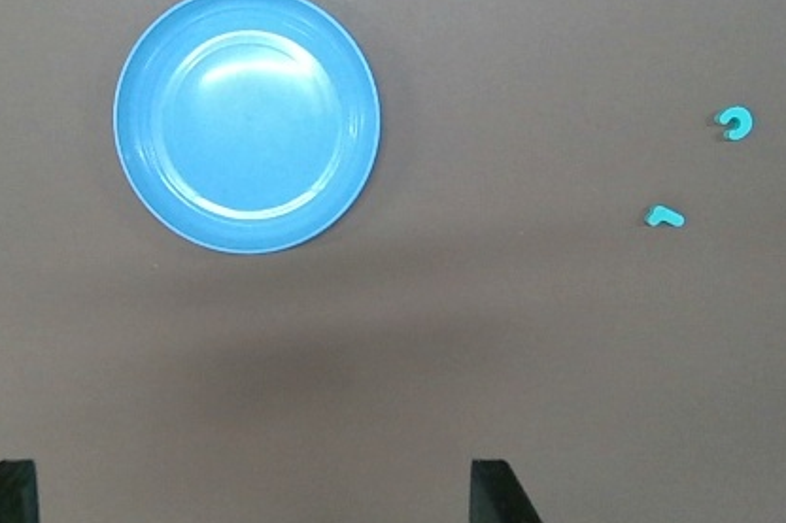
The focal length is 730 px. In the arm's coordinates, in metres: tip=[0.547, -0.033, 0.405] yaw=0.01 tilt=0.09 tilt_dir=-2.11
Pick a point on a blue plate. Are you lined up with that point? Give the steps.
Blue plate: pixel (248, 106)
Going straight down, the gripper lands at: (314, 192)
Gap right in the image ~ -0.049 m
Gap up in the image ~ 0.066 m
Image right, in the arm's axes = (cos(yaw), sin(yaw)) = (cos(0.01), sin(0.01)) = (1.000, 0.010)
Image up, in the arm's axes = (-sin(yaw), cos(yaw)) = (-0.010, 1.000)
Move = gap right * image right + gap up * image up = -0.049 * (1.000, 0.010) + 0.066 * (-0.010, 1.000) = (-0.050, 0.066) m
Target = tip + move = (0.547, -0.033) + (-0.050, 0.066) = (0.497, 0.033) m
Distance to move = sqrt((-0.050)**2 + 0.066**2) = 0.083 m
Lined up (within 0.02 m)? 0.083 >= 0.02, so no
